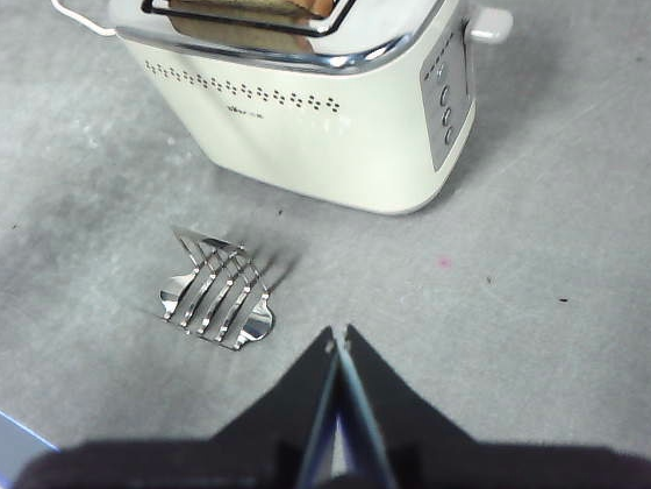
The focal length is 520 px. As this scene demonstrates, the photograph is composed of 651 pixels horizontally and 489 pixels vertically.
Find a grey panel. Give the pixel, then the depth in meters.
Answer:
[449,87], 0.358 meters

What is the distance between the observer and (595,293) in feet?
1.215

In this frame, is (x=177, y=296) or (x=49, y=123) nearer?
(x=177, y=296)

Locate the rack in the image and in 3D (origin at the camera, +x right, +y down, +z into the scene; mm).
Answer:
[216, 299], at (-92, 47, 449)

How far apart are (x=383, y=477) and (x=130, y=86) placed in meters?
0.637

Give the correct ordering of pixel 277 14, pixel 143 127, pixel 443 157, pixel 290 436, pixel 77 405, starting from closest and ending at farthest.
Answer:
pixel 290 436 → pixel 277 14 → pixel 443 157 → pixel 77 405 → pixel 143 127

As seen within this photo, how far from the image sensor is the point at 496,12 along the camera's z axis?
0.340 metres

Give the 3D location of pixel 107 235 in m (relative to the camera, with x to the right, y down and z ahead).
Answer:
(-0.212, -0.009, 0.519)

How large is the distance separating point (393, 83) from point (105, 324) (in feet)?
1.078

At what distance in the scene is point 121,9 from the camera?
0.378 m

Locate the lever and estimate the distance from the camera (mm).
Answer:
(488, 25), 338 mm

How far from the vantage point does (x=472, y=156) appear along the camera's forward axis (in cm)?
45.4

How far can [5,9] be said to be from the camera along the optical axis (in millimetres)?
791

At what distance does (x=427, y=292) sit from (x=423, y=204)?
0.235 feet

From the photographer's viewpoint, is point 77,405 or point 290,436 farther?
point 77,405

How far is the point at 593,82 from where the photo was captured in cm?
45.7

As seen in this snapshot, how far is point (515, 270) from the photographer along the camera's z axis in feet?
1.294

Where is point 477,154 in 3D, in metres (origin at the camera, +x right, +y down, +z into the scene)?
(0.132, -0.079, 0.453)

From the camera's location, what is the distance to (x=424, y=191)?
40.7 centimetres

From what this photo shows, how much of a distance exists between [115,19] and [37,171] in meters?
0.285
